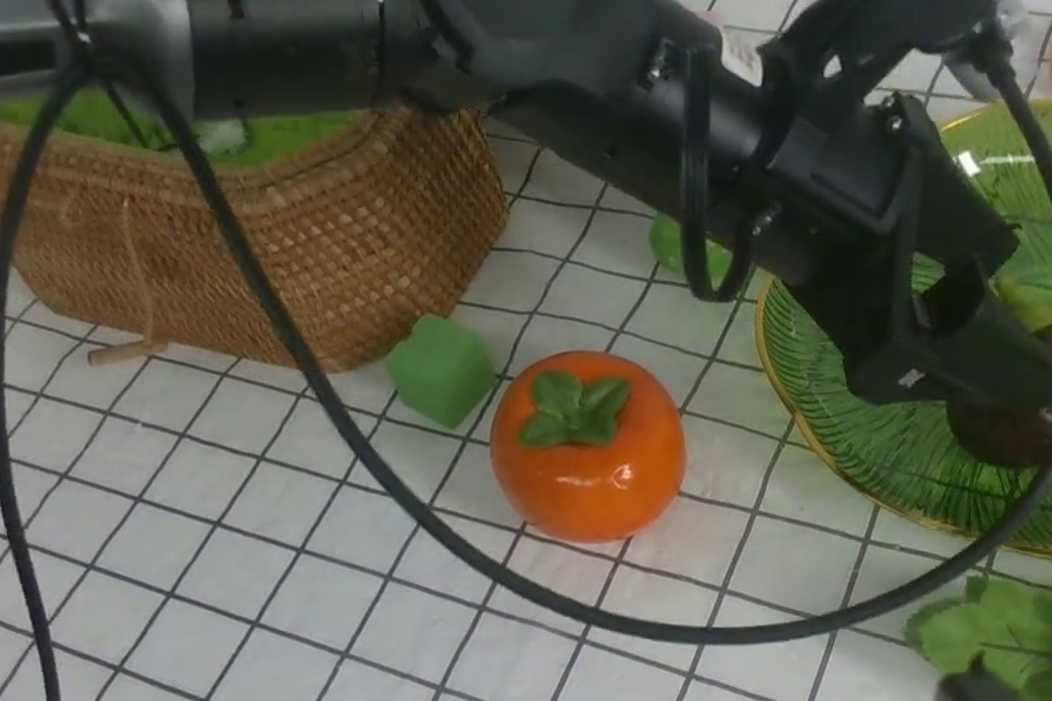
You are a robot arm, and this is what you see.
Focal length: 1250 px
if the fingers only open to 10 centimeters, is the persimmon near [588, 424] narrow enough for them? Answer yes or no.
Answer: yes
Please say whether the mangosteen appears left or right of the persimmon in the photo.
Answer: right
